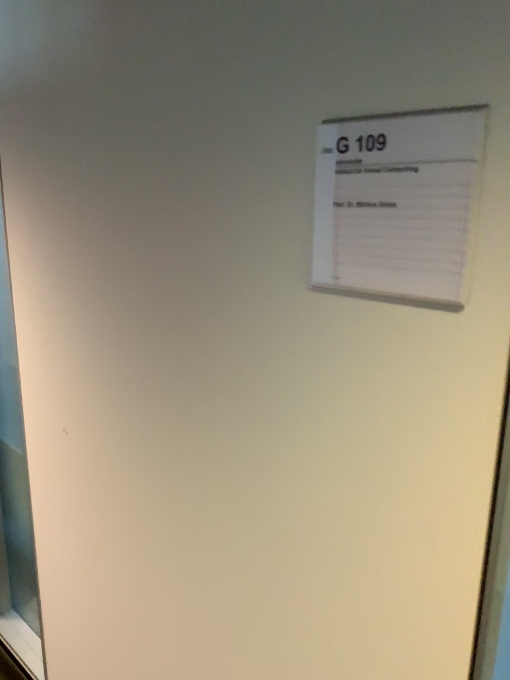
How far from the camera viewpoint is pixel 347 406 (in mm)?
779

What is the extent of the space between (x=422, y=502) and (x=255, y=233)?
44cm

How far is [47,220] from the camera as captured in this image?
4.22ft

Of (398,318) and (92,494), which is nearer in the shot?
(398,318)

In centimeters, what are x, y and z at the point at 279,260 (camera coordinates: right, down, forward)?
(4, -11, 82)

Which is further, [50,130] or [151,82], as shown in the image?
[50,130]

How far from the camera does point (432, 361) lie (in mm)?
680

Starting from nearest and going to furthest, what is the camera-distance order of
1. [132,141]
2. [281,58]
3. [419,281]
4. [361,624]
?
[419,281], [281,58], [361,624], [132,141]

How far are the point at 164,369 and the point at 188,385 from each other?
71mm

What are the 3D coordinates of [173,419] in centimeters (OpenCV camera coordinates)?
(-16, 17, 107)

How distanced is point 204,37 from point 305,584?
867 mm

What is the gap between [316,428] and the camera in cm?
83

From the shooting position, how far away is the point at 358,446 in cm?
78

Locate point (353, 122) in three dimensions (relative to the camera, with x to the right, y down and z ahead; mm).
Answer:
(124, -262, 698)

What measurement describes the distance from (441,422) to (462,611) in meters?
0.24

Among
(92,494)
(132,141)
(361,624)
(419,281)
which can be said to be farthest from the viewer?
(92,494)

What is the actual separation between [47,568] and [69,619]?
150 mm

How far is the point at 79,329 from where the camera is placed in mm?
1264

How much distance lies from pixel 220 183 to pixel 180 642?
3.11ft

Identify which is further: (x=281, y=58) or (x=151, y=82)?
(x=151, y=82)

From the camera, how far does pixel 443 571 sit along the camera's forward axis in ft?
2.35

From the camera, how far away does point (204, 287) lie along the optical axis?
3.11 ft

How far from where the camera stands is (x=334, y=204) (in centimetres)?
74
